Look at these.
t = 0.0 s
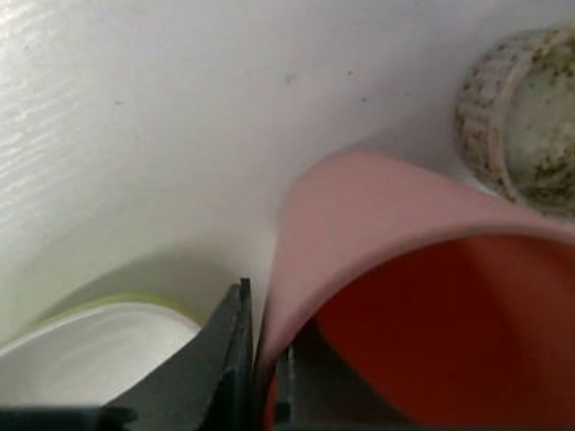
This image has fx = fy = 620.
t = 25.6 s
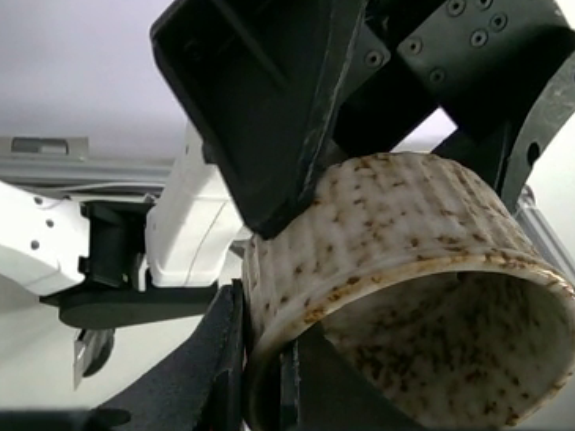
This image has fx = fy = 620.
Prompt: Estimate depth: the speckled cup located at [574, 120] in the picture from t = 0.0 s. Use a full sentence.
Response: The camera is separated from the speckled cup located at [574, 120] in the picture from t = 0.0 s by 24.1 cm.

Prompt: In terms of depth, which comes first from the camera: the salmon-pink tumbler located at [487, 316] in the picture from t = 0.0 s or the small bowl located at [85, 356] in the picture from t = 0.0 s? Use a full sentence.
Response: Of the salmon-pink tumbler located at [487, 316] in the picture from t = 0.0 s and the small bowl located at [85, 356] in the picture from t = 0.0 s, the lower depth value goes to the salmon-pink tumbler.

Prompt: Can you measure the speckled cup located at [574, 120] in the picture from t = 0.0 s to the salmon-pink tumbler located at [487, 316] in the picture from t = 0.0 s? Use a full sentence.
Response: A straight line from the speckled cup located at [574, 120] in the picture from t = 0.0 s to the salmon-pink tumbler located at [487, 316] in the picture from t = 0.0 s would be 10.4 cm long.

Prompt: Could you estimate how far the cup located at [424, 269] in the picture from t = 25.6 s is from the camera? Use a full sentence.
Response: Looking through the camera, the cup located at [424, 269] in the picture from t = 25.6 s is about 10.1 cm away.

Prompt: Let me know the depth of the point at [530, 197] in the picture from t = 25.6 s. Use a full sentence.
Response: The camera is separated from the point at [530, 197] in the picture from t = 25.6 s by 91.1 cm.

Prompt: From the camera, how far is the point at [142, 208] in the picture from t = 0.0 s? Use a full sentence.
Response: Relative to the camera, the point at [142, 208] in the picture from t = 0.0 s sits at a depth of 22.7 cm.

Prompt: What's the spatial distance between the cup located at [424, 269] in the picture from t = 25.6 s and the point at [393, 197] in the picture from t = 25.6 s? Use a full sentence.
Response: The direct distance between the cup located at [424, 269] in the picture from t = 25.6 s and the point at [393, 197] in the picture from t = 25.6 s works out to 2.0 cm.

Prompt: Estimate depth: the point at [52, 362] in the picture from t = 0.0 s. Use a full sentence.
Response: The range from the camera to the point at [52, 362] in the picture from t = 0.0 s is 23.6 cm.

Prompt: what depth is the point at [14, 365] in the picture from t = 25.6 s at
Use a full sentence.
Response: The camera sees the point at [14, 365] in the picture from t = 25.6 s at a depth of 119.2 cm.

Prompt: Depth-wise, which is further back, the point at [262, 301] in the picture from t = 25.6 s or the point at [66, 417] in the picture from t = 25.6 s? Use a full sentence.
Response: From the camera's viewpoint, the farther of the point at [262, 301] in the picture from t = 25.6 s and the point at [66, 417] in the picture from t = 25.6 s is the point at [262, 301] in the picture from t = 25.6 s.

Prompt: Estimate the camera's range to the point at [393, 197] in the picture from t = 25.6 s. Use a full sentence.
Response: Measured from the camera, the point at [393, 197] in the picture from t = 25.6 s is 11.7 cm away.

